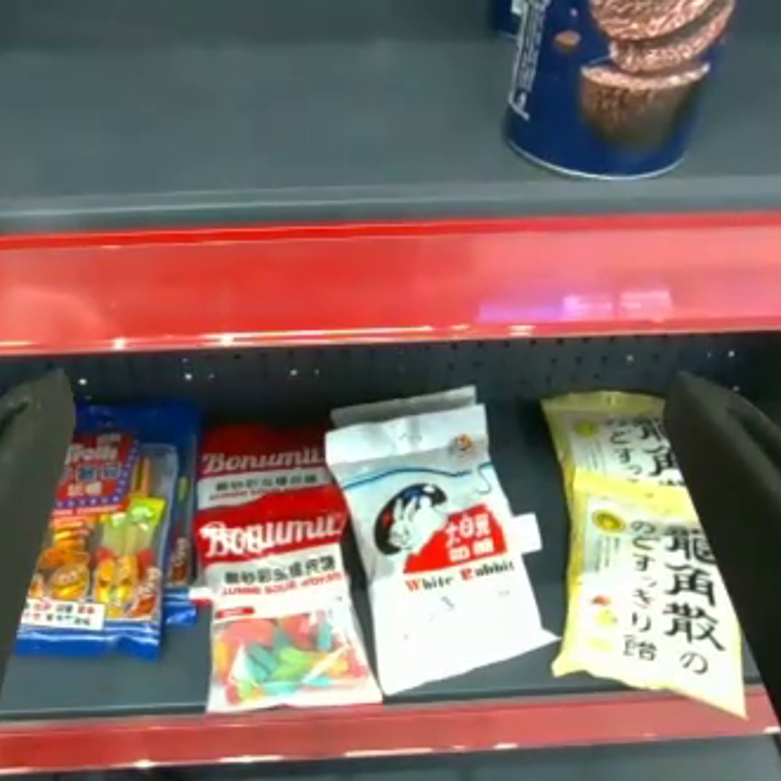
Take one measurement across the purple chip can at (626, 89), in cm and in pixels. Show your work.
Actual size ≈ 6.0 cm
Opposite edges: (510, 89), (701, 89)
Size in the image = 701 - 510 = 191 px
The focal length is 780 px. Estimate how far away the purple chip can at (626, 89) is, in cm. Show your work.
Distance from the camera = focal length * actual size / size in the image = 780 * 6.0 / 191 = 24.5 cm
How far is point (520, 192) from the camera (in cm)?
25.7
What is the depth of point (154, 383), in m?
0.714
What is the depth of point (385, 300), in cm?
26.3
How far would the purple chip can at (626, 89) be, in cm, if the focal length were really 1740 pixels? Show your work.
Distance from the camera = focal length * actual size / size in the image = 1740 * 6.0 / 191 = 54.7 cm
